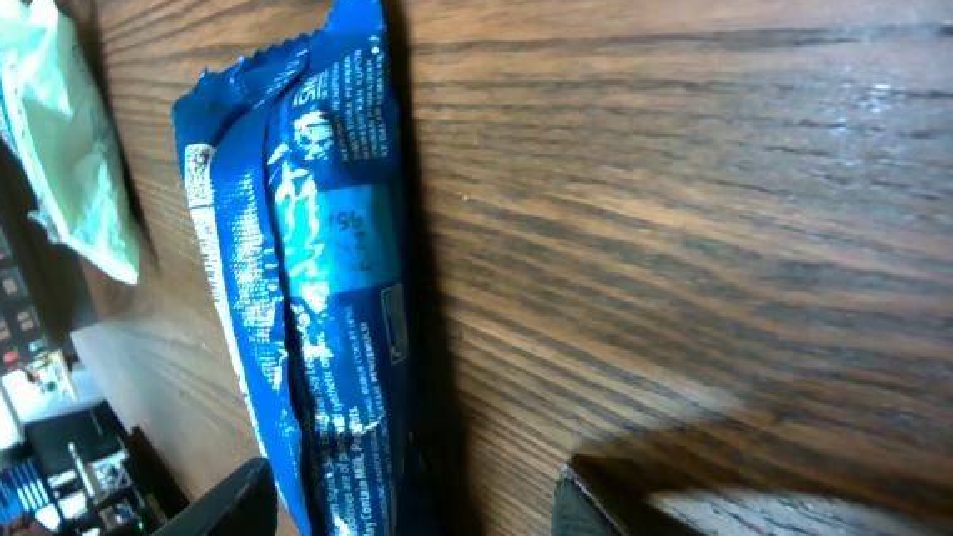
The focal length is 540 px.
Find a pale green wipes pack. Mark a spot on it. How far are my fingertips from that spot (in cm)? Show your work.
Where the fingertips would meet: pixel (412, 488), depth ≈ 9.5 cm
Pale green wipes pack: pixel (39, 92), depth ≈ 22.2 cm
Ahead = object depth - fingertip depth = 22.2 - 9.5 = 12.7 cm
Right of the fingertips ≈ -15.5 cm
Down from the fingertips ≈ -11.6 cm
Total distance = sqrt(ahead^2 + right^2 + down^2) = sqrt(12.7^2 + (-15.5)^2 + (-11.6)^2) = 23.2 cm
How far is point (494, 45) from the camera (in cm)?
7.9
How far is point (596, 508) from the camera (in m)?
0.07
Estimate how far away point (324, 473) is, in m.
0.10
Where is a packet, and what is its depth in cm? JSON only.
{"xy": [287, 134], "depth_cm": 8.8}
